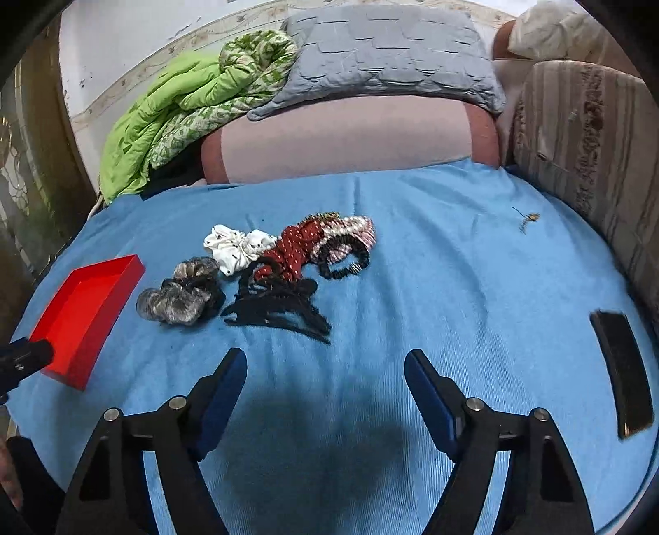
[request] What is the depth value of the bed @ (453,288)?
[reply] 24.0 cm.
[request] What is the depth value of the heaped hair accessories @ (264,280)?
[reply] 26.2 cm.
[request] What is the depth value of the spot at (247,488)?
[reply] 13.0 cm.
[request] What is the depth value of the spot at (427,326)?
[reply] 21.3 cm.
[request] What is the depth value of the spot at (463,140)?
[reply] 46.8 cm.
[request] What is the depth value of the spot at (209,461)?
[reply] 14.5 cm.
